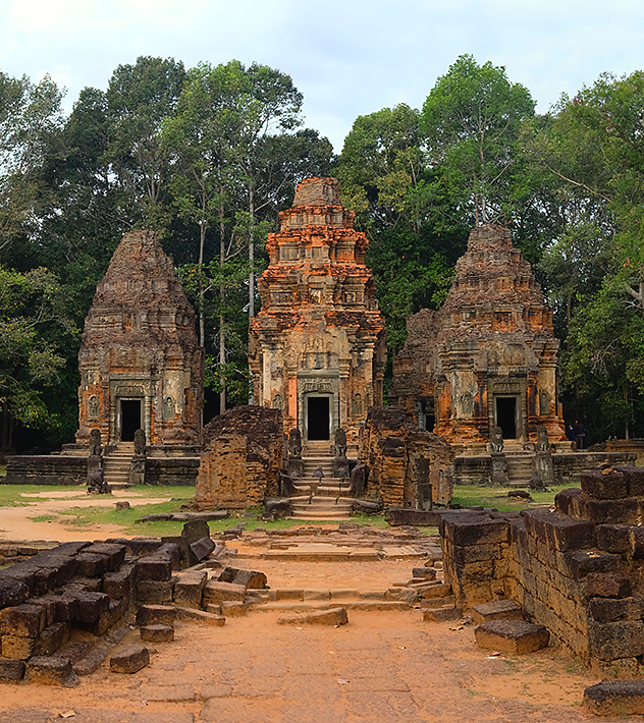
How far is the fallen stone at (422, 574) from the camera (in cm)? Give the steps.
Edge pixels: (411, 571), (436, 574)
Physical size ≈ 29.6 cm
Size in the image = √((436 − 411)² + (574 − 571)²) = 25 px
Focal length ≈ 750 px
Distance from the camera = focal length × physical size / size in the image = 750 × 29.6 / 25 = 888.0 cm
